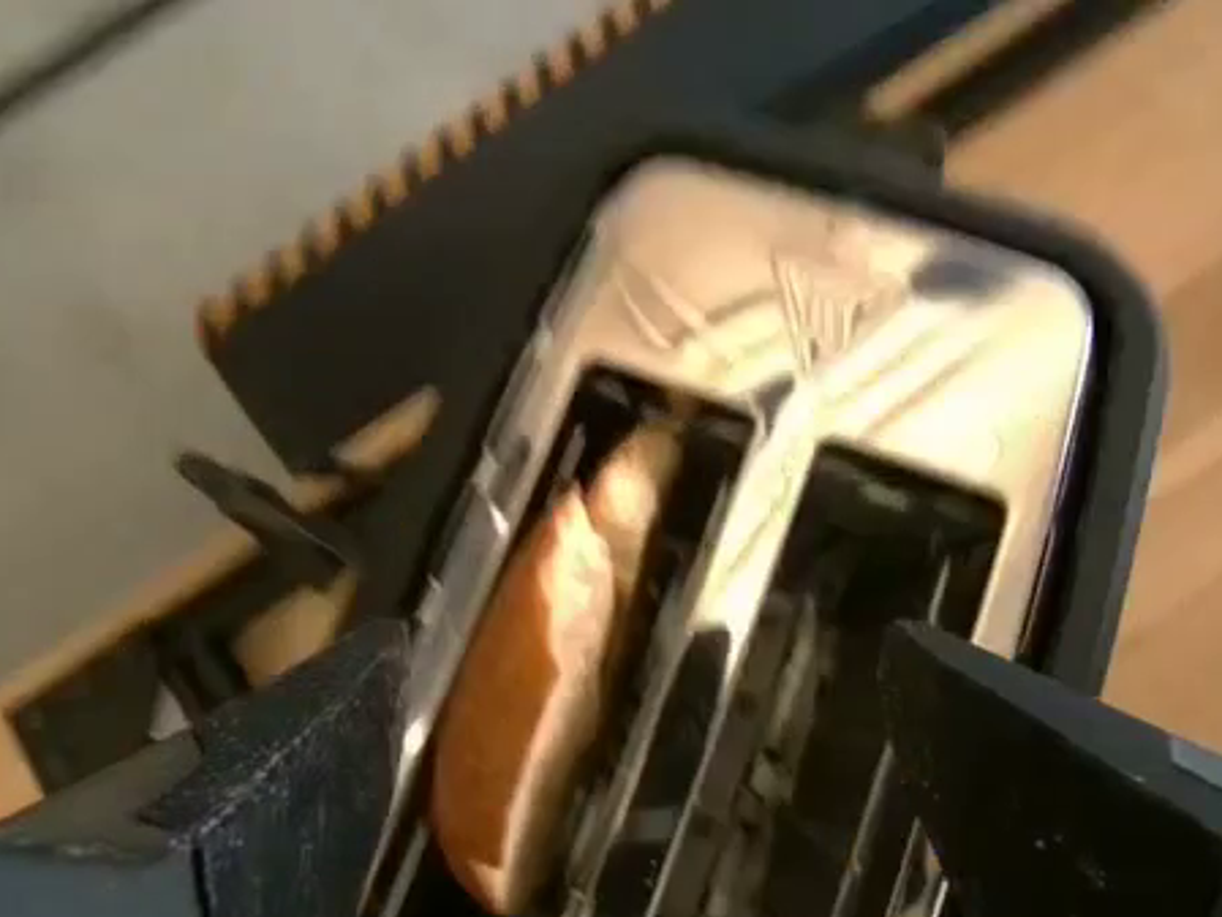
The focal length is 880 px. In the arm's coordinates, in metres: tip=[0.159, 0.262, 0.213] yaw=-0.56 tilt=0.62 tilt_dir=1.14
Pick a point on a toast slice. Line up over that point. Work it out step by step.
Toast slice: pixel (540, 654)
Going straight down, the gripper lands at: (644, 677)
Error right in the image ≈ -0.017 m
Error up in the image ≈ 0.003 m
Image right, in the arm's axes = (cos(yaw), sin(yaw)) = (cos(-0.56), sin(-0.56)) = (0.847, -0.531)
Image up, in the arm's axes = (-sin(yaw), cos(yaw)) = (0.531, 0.847)
Move = error right × image right + error up × image up = -0.017 × (0.847, -0.531) + 0.003 × (0.531, 0.847) = (-0.013, 0.012) m
New position = tip + move = (0.159, 0.262) + (-0.013, 0.012) = (0.146, 0.274) m
Distance to move = √((-0.013)² + 0.012²) = 0.018 m
Lined up already (within 0.02 m)? 0.018 < 0.02, so yes
